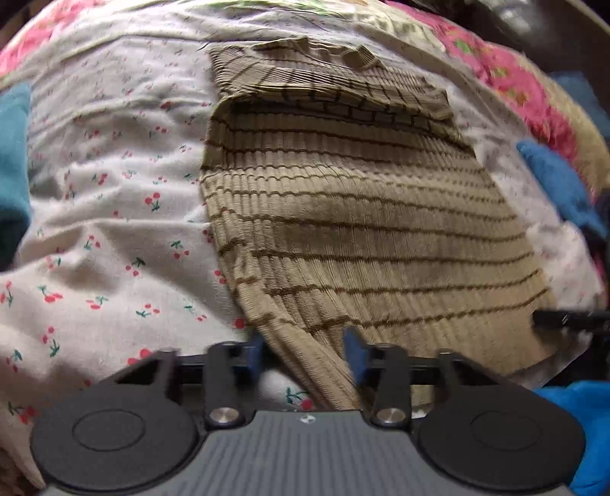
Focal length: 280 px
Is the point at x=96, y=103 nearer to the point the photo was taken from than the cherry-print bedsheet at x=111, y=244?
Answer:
no
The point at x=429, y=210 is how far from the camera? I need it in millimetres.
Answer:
252 millimetres
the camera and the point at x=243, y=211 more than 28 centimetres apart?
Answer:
no
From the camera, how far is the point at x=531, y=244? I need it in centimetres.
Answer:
27.9 centimetres
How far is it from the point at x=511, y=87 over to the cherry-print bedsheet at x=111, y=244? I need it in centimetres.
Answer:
98.4 centimetres
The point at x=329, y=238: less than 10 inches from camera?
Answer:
yes
